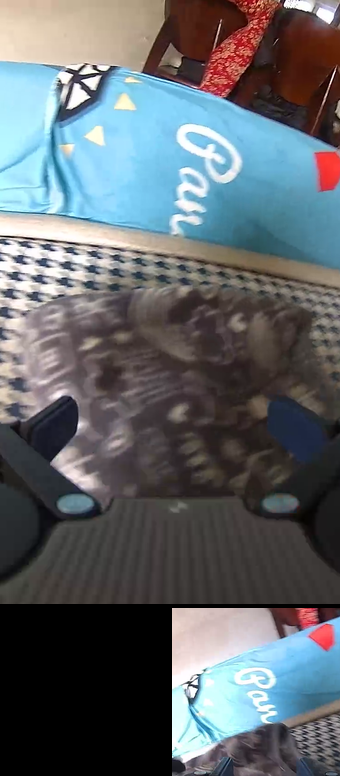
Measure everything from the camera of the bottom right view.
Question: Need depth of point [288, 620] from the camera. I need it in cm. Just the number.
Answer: 143.2

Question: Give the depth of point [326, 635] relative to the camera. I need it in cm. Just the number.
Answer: 44.7

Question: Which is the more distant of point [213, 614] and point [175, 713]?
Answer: point [213, 614]

